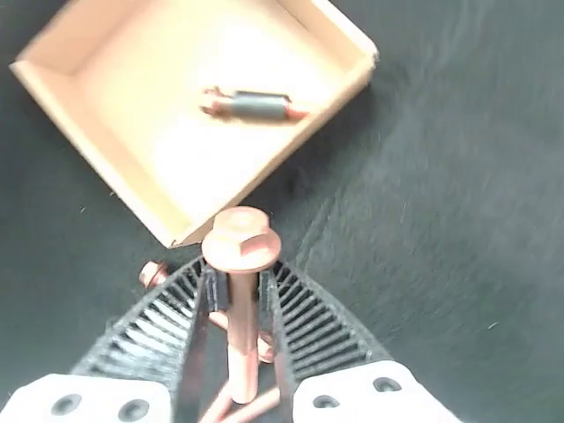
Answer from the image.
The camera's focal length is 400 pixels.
Camera-wise, point <18, 27> or the copper flanged bolt at pixel <242, 251>, which is closer? Reply in plain English. The copper flanged bolt at pixel <242, 251>.
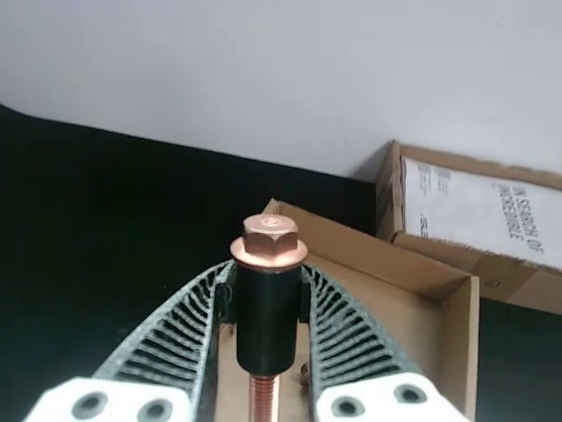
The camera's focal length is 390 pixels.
Camera-wise, the black sleeve at pixel <266, 321> or point <533, 38>, which is closer? Reply in plain English. The black sleeve at pixel <266, 321>.
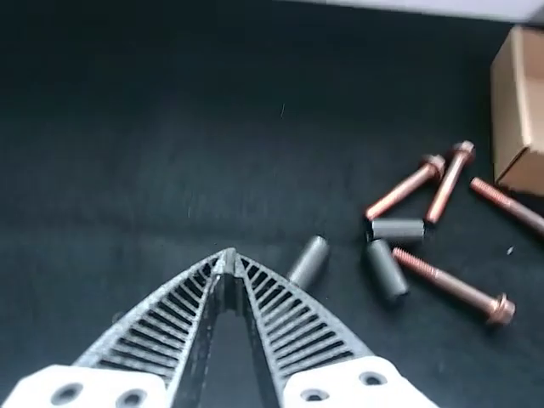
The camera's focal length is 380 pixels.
Camera-wise, the loose sleeve at pixel <308, 259> or point <81, 133>, which is closer? Reply in plain English. The loose sleeve at pixel <308, 259>.
